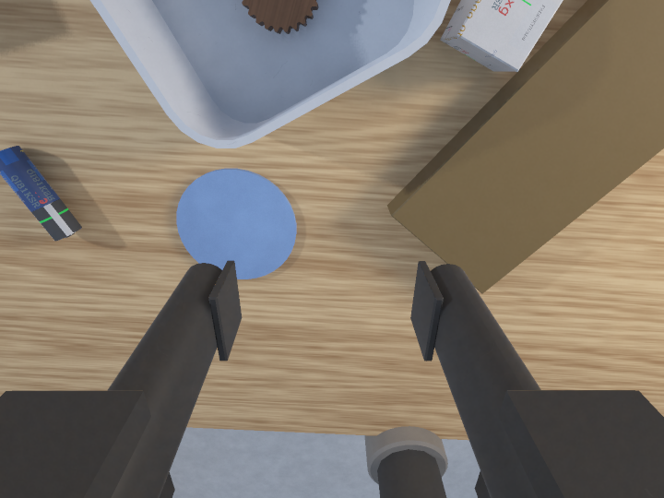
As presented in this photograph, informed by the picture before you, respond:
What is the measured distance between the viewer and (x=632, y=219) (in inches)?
11.51

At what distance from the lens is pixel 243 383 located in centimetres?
37.4

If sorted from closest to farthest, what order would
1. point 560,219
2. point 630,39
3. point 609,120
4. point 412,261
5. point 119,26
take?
point 119,26 < point 630,39 < point 609,120 < point 560,219 < point 412,261

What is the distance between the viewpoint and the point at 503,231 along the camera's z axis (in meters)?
0.271

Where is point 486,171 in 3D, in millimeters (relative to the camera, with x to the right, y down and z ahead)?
(107, -53, 251)

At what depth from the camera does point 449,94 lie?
0.252m

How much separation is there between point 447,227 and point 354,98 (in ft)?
0.376

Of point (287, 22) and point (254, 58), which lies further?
point (254, 58)

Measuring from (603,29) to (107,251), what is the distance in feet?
1.262

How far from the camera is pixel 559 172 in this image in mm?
251

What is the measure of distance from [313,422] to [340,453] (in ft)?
4.422

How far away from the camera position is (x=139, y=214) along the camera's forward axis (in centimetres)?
29.2

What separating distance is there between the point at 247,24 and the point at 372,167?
125mm

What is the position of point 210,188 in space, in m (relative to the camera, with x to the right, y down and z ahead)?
(-0.093, -0.046, 0.278)

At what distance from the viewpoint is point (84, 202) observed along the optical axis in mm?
288

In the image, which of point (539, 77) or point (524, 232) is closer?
point (539, 77)

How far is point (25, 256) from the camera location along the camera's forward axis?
0.310 meters
